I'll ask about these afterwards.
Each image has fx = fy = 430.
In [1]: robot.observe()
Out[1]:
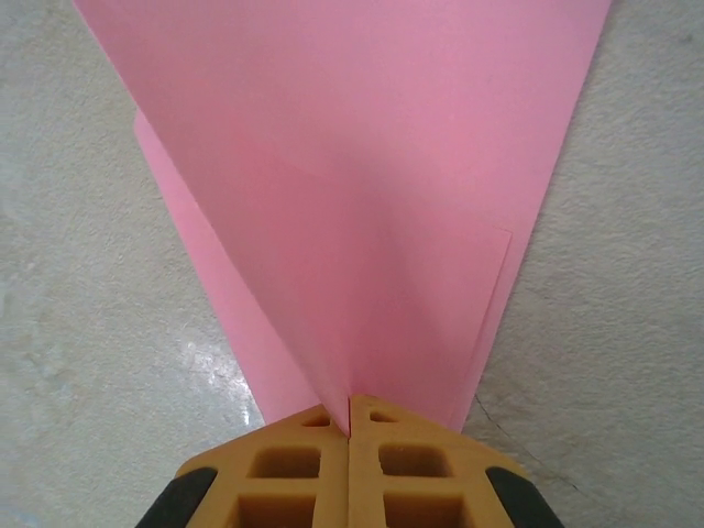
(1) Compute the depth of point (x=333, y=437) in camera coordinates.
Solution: About 73 millimeters
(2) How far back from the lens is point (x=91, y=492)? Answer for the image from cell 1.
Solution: About 114 millimeters
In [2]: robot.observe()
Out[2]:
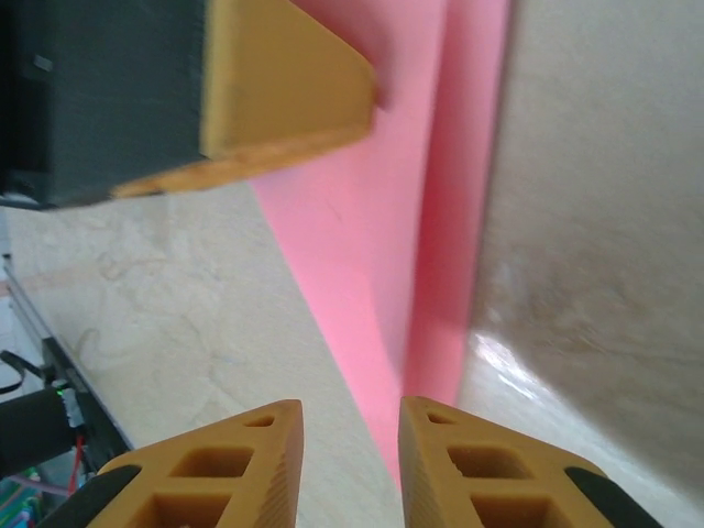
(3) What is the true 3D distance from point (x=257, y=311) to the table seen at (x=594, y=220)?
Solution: About 130 millimeters
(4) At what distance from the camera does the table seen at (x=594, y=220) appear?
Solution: About 88 millimeters
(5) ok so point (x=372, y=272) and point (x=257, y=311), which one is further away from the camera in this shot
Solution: Point (x=257, y=311)
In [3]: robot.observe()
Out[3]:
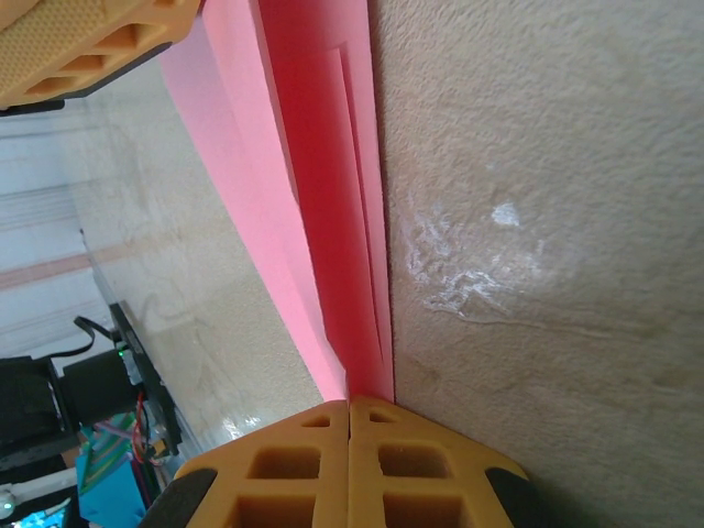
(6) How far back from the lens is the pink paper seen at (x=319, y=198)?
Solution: About 82 millimeters
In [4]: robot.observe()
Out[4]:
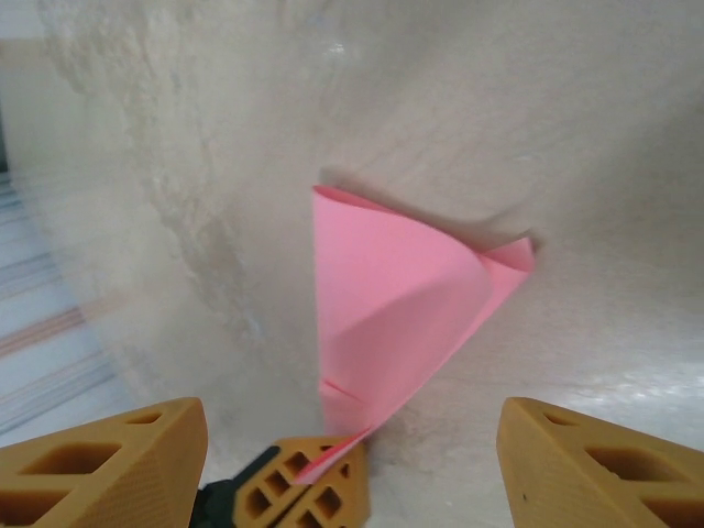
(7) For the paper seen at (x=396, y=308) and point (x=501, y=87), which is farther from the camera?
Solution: The paper seen at (x=396, y=308)
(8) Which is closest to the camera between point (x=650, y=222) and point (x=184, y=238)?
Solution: Point (x=650, y=222)
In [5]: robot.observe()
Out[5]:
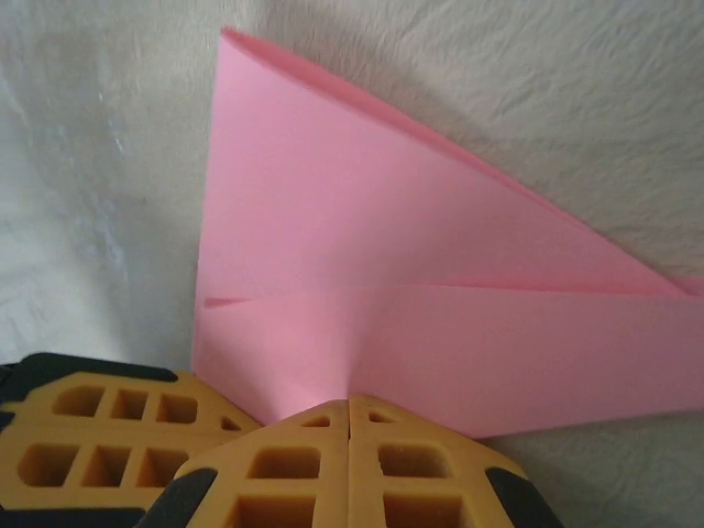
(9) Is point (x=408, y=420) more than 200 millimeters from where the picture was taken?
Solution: No
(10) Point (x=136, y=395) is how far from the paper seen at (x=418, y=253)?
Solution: About 92 millimeters
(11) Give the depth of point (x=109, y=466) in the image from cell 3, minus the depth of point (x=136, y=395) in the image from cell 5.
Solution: 557 millimeters
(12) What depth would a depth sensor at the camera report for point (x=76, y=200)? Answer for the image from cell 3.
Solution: About 541 millimeters
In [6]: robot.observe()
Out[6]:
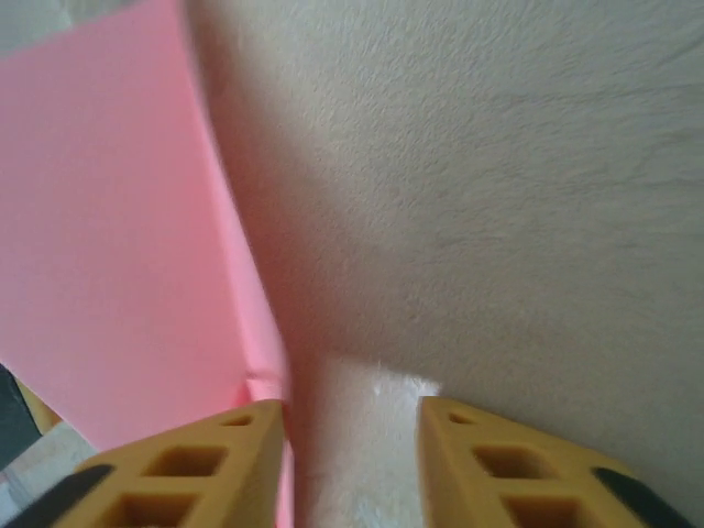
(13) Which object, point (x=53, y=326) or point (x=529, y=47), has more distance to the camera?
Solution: Point (x=53, y=326)
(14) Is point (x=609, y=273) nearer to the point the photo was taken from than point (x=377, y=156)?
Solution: Yes
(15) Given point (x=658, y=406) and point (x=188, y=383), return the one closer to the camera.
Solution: Point (x=658, y=406)
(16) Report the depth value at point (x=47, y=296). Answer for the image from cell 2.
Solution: About 449 millimeters
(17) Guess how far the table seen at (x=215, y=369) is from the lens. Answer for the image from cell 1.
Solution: About 105 millimeters
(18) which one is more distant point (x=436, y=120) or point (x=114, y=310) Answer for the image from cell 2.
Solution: Point (x=114, y=310)
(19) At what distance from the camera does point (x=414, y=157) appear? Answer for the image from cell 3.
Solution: About 63 millimeters
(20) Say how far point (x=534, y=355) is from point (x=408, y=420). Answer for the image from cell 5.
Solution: About 28 millimeters
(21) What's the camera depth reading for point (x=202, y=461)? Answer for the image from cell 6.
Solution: About 73 millimeters
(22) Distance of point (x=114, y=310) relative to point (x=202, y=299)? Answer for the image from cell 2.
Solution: About 134 millimeters
